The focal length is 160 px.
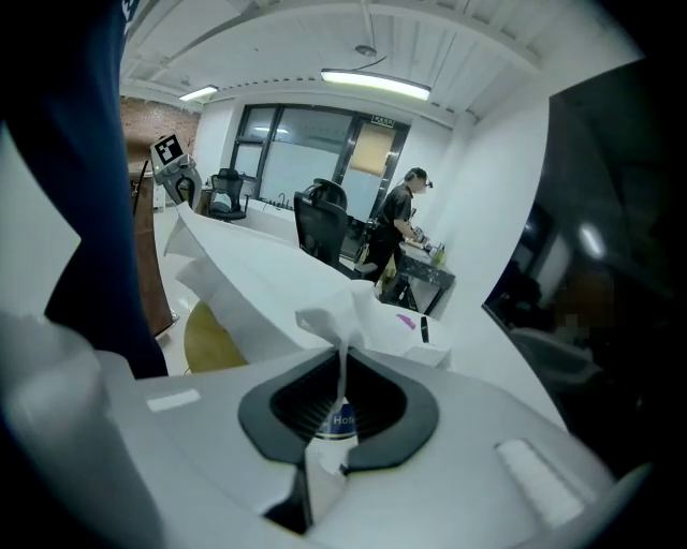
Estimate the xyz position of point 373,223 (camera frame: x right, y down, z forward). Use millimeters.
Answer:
(285, -469, 1602)

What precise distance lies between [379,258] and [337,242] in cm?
86.4

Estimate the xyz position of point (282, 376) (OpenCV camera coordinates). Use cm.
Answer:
(-2.9, 5.1, 6.5)

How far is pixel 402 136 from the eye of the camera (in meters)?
2.177

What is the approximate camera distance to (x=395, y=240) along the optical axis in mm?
1559

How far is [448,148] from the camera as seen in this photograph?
1.754 metres

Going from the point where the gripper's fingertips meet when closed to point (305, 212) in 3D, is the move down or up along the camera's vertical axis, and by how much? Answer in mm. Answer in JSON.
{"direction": "up", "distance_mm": 424}

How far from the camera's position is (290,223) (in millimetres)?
2314

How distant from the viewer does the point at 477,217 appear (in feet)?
3.686

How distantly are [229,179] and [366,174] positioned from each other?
2.261m

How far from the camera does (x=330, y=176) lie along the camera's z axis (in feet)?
8.760

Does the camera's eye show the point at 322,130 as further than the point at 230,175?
Yes

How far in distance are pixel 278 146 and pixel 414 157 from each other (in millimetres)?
2547

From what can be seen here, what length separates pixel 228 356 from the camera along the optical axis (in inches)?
12.59

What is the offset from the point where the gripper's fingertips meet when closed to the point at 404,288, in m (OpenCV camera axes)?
(0.590, 0.139, 1.429)

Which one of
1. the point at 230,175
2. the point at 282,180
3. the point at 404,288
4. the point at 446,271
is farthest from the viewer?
the point at 282,180

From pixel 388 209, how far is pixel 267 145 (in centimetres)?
295.2

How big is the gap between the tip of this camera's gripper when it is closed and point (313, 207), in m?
0.919

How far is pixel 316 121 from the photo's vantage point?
2350 mm

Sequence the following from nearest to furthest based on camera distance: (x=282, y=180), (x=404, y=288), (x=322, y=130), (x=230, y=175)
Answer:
(x=404, y=288), (x=230, y=175), (x=322, y=130), (x=282, y=180)

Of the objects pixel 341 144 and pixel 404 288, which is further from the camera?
pixel 341 144

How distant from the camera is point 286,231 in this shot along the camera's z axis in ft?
7.750

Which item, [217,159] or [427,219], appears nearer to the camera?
[427,219]

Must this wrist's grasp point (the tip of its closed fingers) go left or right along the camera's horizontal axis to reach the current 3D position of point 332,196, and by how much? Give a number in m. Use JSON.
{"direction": "left", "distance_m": 0.066}

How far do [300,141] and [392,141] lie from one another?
1.688 metres

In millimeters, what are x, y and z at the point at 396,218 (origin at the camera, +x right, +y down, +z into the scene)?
(480, -478, 1431)

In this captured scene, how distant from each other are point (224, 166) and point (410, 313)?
172.23 inches
